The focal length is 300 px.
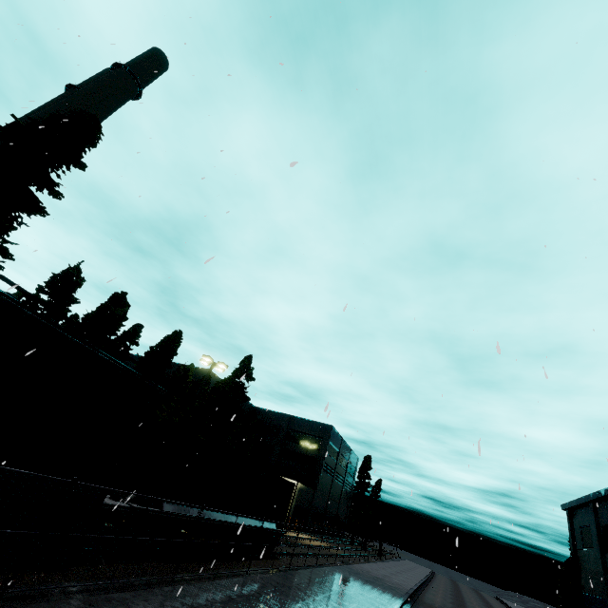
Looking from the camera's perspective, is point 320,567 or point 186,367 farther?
point 186,367

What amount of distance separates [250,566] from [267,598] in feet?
14.4

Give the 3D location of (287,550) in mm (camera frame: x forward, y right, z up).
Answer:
(22812, -1248, -18500)

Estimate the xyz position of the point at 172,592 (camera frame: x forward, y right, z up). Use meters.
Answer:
(8.91, -3.86, -8.45)

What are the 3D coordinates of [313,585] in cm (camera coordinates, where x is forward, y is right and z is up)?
(1572, 52, -1456)

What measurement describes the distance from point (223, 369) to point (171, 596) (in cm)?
1635

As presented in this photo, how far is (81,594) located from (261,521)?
1131cm

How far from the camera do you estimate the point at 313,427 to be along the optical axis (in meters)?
52.8

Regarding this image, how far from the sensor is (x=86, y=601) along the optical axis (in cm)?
685

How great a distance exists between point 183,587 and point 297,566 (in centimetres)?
1253

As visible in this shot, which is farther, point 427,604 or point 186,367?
point 186,367

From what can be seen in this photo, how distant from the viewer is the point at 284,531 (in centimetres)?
1914

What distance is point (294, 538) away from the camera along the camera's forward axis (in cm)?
3083

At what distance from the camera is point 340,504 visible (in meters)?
58.8

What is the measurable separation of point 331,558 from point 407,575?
17.4 m

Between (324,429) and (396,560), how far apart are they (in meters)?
31.0

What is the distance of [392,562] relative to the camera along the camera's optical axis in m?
46.4

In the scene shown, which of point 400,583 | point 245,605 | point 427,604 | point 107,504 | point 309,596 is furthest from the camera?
point 400,583

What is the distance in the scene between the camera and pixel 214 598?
955cm

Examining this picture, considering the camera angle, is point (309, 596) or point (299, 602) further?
point (309, 596)

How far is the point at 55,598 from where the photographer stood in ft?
22.5

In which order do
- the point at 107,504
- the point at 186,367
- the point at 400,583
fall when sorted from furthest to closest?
the point at 186,367, the point at 400,583, the point at 107,504

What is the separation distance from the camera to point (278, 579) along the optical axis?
14492 mm
